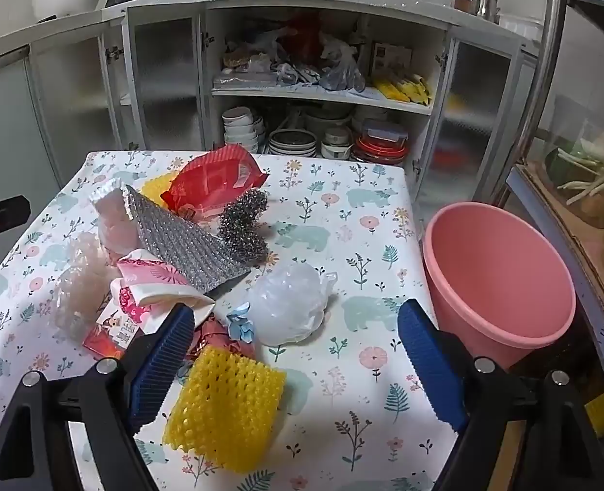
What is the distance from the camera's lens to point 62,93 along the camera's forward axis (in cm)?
59.0

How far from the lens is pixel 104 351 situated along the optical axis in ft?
0.591

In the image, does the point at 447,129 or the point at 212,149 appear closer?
the point at 447,129

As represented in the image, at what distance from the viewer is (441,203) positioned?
826 millimetres

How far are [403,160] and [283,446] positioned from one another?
3.723 ft

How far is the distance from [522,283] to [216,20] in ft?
3.674

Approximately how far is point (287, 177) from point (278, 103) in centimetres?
106.1

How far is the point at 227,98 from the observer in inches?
41.35

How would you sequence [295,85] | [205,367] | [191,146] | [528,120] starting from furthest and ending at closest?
[295,85] > [191,146] > [528,120] > [205,367]

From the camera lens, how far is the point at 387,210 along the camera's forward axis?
1.158 feet

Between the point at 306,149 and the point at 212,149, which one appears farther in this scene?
the point at 306,149

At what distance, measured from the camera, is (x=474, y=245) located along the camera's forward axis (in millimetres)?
392

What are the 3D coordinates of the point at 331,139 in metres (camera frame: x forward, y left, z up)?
(1.181, -0.125, 0.435)

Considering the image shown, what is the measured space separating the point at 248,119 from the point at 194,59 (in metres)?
0.336

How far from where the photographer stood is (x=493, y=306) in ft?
1.368

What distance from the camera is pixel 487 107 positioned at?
53.2 centimetres

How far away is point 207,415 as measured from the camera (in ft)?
0.474

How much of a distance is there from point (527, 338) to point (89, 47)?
49.27 inches

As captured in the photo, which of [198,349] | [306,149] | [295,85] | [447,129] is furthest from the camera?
[306,149]

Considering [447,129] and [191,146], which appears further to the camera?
[191,146]

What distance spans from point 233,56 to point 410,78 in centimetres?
66.8

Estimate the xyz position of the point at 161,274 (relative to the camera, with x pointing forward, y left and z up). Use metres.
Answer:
(0.193, 0.098, -0.022)

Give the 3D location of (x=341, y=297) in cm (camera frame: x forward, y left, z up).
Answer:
(26.8, -3.6, -4.7)
